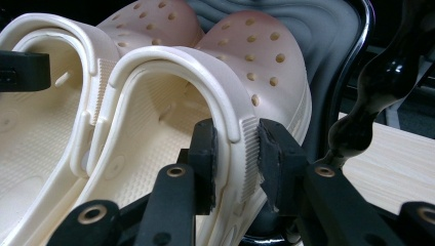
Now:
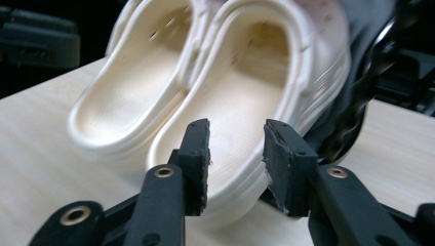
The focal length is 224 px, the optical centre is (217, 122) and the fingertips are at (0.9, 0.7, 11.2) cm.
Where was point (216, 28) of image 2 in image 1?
[114, 94]
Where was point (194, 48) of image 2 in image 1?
[87, 122]
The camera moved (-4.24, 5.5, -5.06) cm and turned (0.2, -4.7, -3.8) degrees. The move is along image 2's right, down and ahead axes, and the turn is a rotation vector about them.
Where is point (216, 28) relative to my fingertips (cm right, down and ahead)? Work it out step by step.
Match in image 1: (114, 94)
Lens distortion: small
With the camera's turn undone = (114, 94) rotated by (-0.2, 4.7, 3.8) degrees = (137, 90)
Shift in x = 137 - 216 = -79 px
Pixels from centre = 137 - 217 = -80 px
Depth = (focal length * move right - pixels from centre * move ahead) / shift = (224 * (-4.24) - (-80) * (-5.06)) / (-79) = (-949.76 - 404.8) / (-79) = -1354.56 / (-79) = 17.1 cm
Right of the camera = (x - centre x) * depth / focal length = (216 - 217) * 17.1 / 224 = -0.1 cm
Down from the camera = (y - centre y) * depth / focal length = (28 - 122) * 17.1 / 224 = -7.2 cm
From the fingertips = (right, down, depth) - fingertips = (-0.1, -7.2, 17.1) - (0.9, 0.7, 11.2) = (-1.0, -7.9, 5.9) cm
Between the fingers? no
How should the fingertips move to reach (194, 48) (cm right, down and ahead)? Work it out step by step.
Match in image 1: (87, 122)
Lens distortion: small
With the camera's turn undone = (87, 122) rotated by (-0.2, 4.7, 3.8) degrees = (111, 115)
Shift in x = 111 - 194 = -83 px
Pixels from centre = 111 - 217 = -106 px
Depth = (focal length * move right - pixels from centre * move ahead) / shift = (224 * (-4.24) - (-106) * (-5.06)) / (-83) = (-949.76 - 536.36) / (-83) = -1486.12 / (-83) = 17.9 cm
Right of the camera = (x - centre x) * depth / focal length = (194 - 217) * 17.9 / 224 = -1.8 cm
Down from the camera = (y - centre y) * depth / focal length = (48 - 122) * 17.9 / 224 = -5.9 cm
From the fingertips = (right, down, depth) - fingertips = (-1.8, -5.9, 17.9) - (0.9, 0.7, 11.2) = (-2.7, -6.6, 6.7) cm
Between the fingers? no
